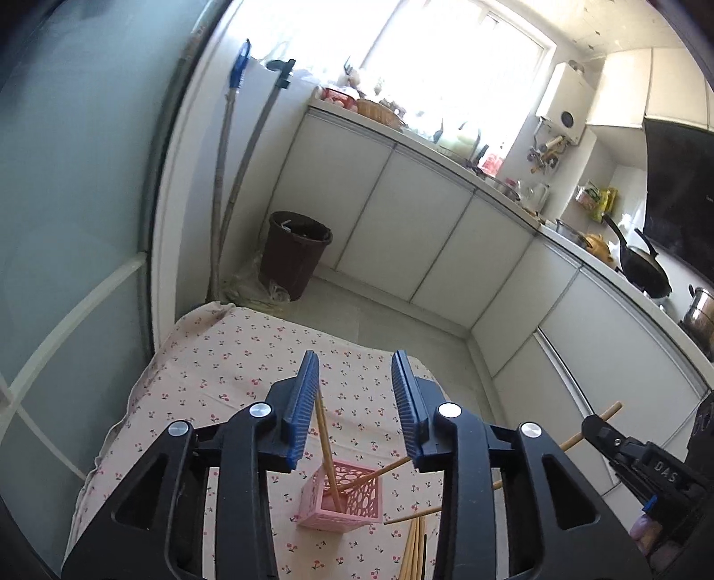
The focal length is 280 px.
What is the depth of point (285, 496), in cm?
28.6
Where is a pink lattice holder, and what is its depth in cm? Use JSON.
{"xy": [363, 500], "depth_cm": 26.9}
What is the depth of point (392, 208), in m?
1.136
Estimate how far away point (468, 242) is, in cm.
118.4
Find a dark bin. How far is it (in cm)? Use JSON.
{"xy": [296, 244], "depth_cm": 93.8}
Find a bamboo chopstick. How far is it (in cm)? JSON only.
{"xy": [328, 464], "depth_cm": 25.9}
